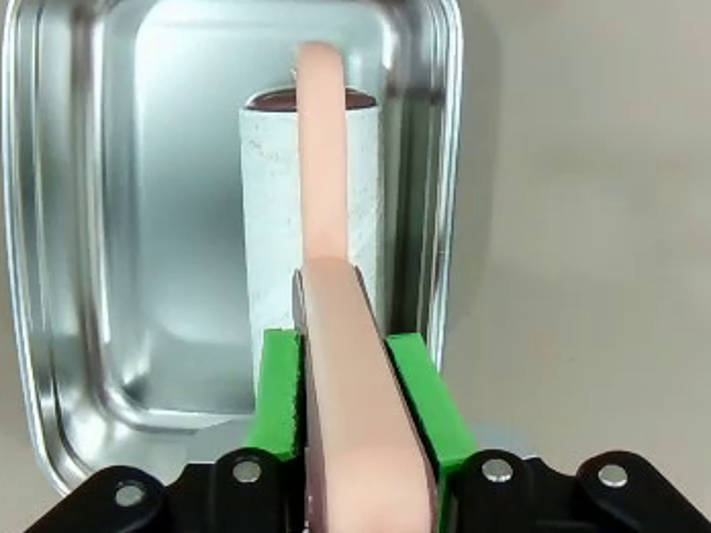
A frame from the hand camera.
closest to cam between pixel 638,478 and the lint roller at 332,311?
Answer: pixel 638,478
Which is farther out, pixel 125,499 or the steel pan at 58,209?
Answer: steel pan at 58,209
Tell me the distance from the camera to pixel 150,325. Answer in cm. Number only.
Answer: 26.7
